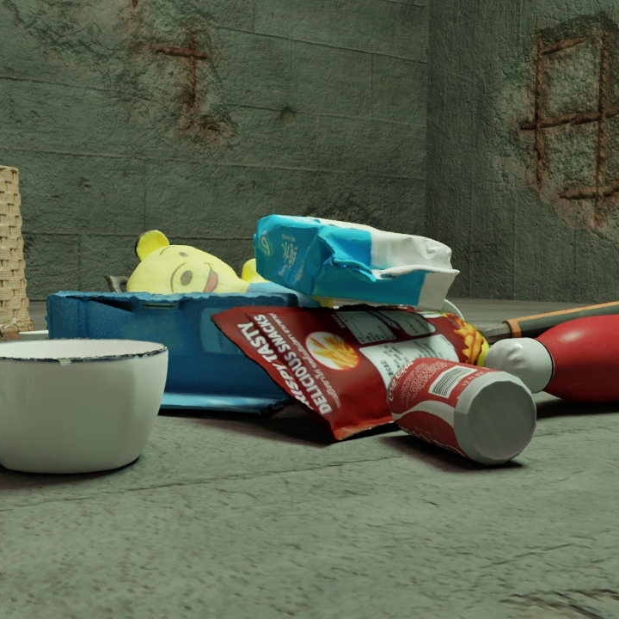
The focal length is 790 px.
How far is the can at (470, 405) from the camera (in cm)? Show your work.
Endpoints: (391, 379), (532, 437)
Actual span ≈ 9.3 cm
Apparent span = sqrt((532 - 391)^2 + (437 - 379)^2) = 152 px
Distance from the camera = focal length * actual span / apparent span = 790 * 9.3 / 152 = 48.3 cm
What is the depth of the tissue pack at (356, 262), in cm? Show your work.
Endpoints: (253, 247), (458, 273)
Actual span ≈ 17.5 cm
Apparent span = sqrt((458 - 253)^2 + (273 - 247)^2) = 207 px
Distance from the camera = focal length * actual span / apparent span = 790 * 17.5 / 207 = 66.8 cm
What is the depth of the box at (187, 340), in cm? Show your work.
Endpoints: (46, 300), (297, 303)
Actual span ≈ 20.7 cm
Apparent span = sqrt((297 - 46)^2 + (303 - 300)^2) = 251 px
Distance from the camera = focal length * actual span / apparent span = 790 * 20.7 / 251 = 65.2 cm
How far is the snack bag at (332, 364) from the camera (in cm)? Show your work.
Endpoints: (225, 336), (482, 336)
Actual span ≈ 19.4 cm
Apparent span = 482 - 225 = 257 px
Distance from the camera = focal length * actual span / apparent span = 790 * 19.4 / 257 = 59.6 cm
